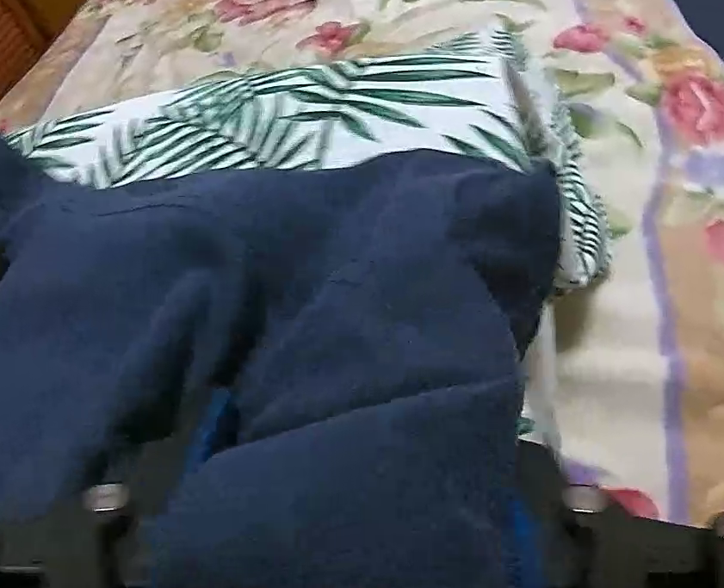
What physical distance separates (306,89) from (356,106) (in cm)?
3.2

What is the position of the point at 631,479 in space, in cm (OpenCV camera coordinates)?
(20.5, 14.3, 35.4)

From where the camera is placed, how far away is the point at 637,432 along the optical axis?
370 mm

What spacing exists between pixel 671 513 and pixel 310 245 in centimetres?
35.8

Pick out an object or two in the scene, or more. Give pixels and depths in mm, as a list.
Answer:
- bed (677, 157): 486 mm

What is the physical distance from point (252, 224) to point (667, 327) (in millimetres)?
387

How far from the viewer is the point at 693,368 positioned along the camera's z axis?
0.380 metres

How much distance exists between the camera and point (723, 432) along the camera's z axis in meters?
0.347

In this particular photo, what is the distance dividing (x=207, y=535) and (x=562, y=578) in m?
0.052

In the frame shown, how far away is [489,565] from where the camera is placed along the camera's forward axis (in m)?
0.074

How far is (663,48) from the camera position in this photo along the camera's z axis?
1.904ft

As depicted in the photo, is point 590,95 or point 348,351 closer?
point 348,351

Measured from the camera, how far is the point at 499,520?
8.1 cm

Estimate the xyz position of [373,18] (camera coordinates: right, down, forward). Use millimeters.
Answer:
(20, -428, 760)

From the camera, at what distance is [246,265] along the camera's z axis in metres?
0.147

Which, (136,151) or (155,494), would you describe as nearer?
(155,494)

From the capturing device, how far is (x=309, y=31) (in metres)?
0.782

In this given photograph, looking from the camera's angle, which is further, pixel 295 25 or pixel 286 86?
pixel 295 25
